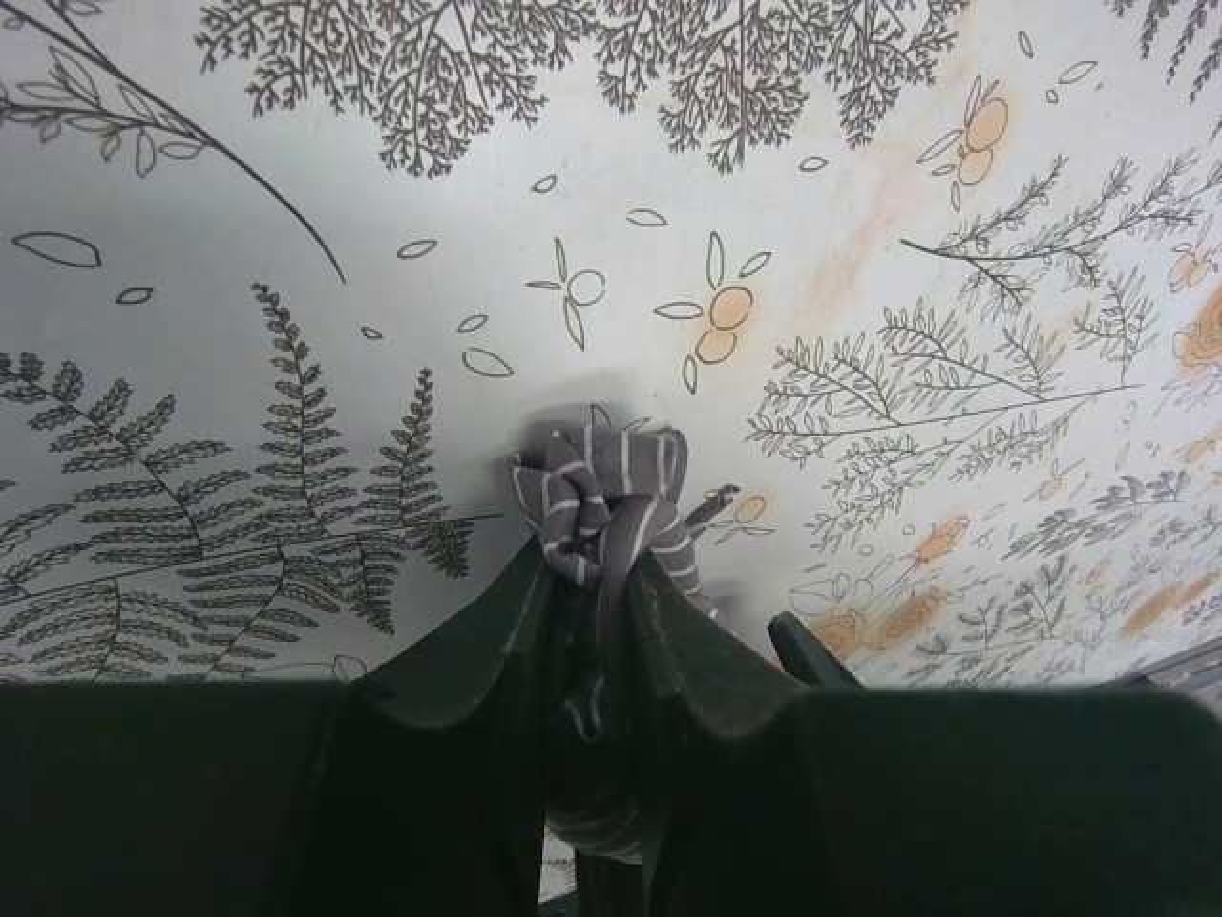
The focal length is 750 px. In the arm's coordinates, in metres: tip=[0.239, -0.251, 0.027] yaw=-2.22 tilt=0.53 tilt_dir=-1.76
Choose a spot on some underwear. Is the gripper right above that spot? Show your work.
Underwear: pixel (602, 497)
Spot straight below the gripper: (565, 523)
Gap right in the picture: about 0.002 m
Gap up in the picture: about 0.015 m
Picture right, in the arm's axes = (cos(yaw), sin(yaw)) = (cos(-2.22), sin(-2.22)) = (-0.605, -0.797)
Picture up, in the arm's axes = (-sin(yaw), cos(yaw)) = (0.797, -0.605)
Move = gap right * picture right + gap up * picture up = 0.002 * (-0.605, -0.797) + 0.015 * (0.797, -0.605) = (0.011, -0.011) m
Goal = tip + move = (0.239, -0.251) + (0.011, -0.011) = (0.250, -0.262) m
Length of the move = sqrt(0.011^2 + (-0.011)^2) = 0.016 m
Lined up (within 0.02 m)? 0.016 < 0.02, so yes
